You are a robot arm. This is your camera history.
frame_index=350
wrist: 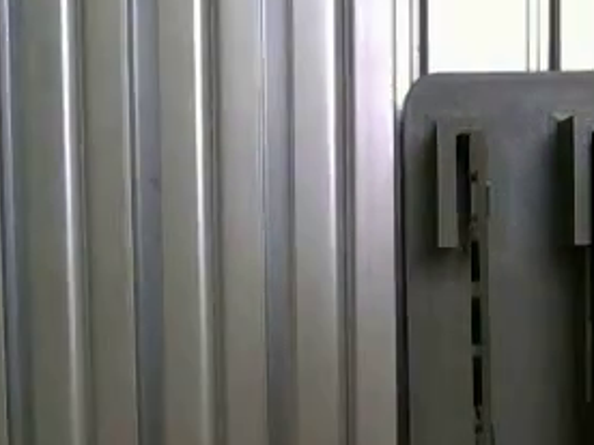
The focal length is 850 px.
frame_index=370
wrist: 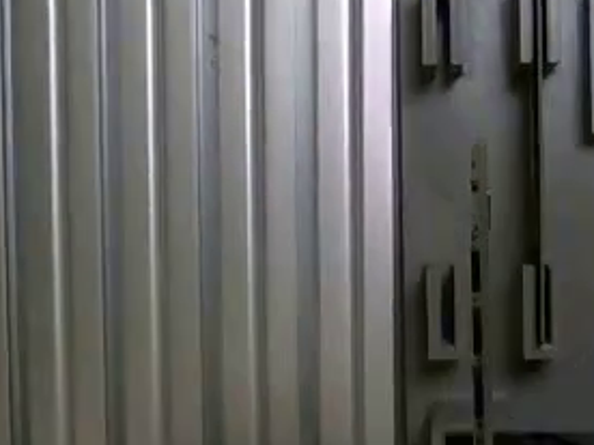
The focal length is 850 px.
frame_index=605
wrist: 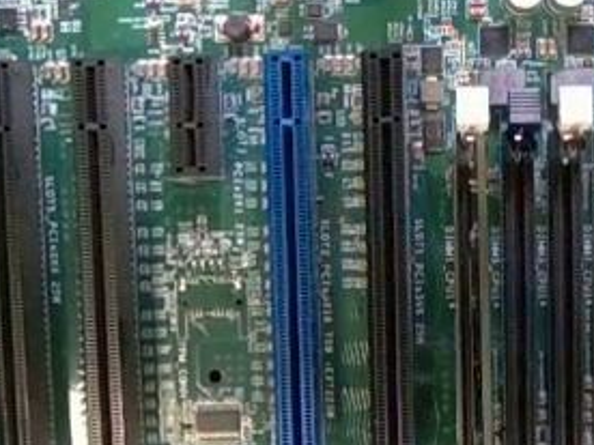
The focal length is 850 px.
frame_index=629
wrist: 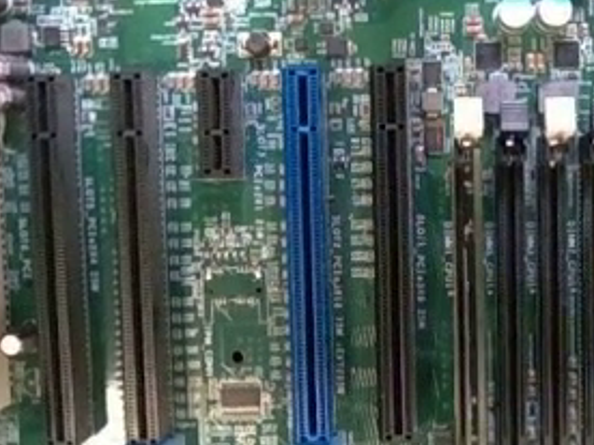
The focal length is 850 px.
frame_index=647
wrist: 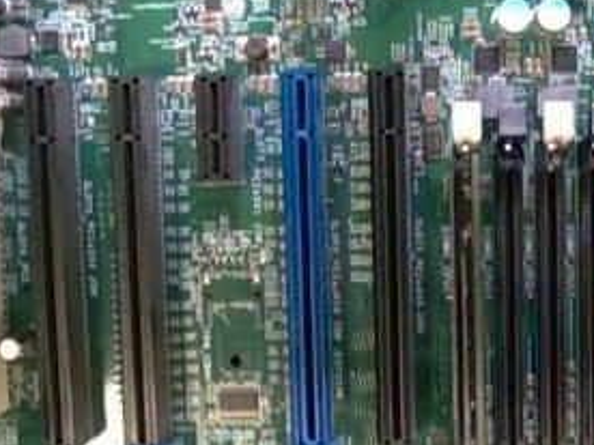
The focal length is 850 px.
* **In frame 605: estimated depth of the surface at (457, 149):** 181 mm
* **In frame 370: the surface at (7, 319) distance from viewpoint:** 366 mm
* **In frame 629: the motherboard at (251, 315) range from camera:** 215 mm
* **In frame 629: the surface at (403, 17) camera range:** 208 mm
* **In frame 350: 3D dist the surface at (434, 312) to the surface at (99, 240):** 103 mm
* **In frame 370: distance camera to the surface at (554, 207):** 327 mm
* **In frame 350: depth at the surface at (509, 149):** 242 mm
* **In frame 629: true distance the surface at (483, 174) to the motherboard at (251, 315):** 67 mm
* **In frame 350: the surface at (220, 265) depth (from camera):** 262 mm
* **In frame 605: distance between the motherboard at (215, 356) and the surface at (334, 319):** 28 mm
